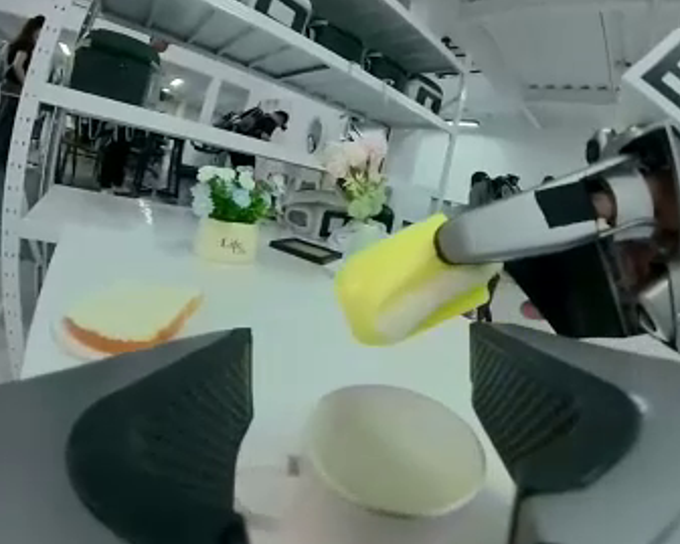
(1) Tell me if the point at (132,328) is farther away than the point at (573,122). True or false?
Solution: false
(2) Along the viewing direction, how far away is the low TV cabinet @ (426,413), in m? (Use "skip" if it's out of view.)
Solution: skip
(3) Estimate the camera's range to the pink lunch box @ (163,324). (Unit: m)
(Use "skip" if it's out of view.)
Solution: skip
(4) Can you measure the cup @ (383,466) to the point at (100,110), in m? (Use "skip" if it's out of view.)
Solution: 0.956
